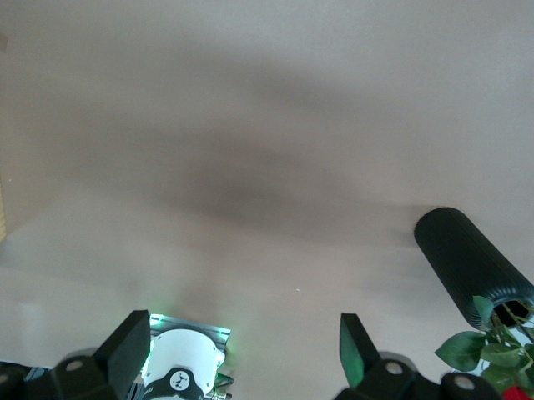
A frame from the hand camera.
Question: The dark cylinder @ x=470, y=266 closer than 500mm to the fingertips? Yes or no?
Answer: Yes

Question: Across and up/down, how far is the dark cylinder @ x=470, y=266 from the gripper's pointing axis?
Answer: 292mm to the right, 62mm down

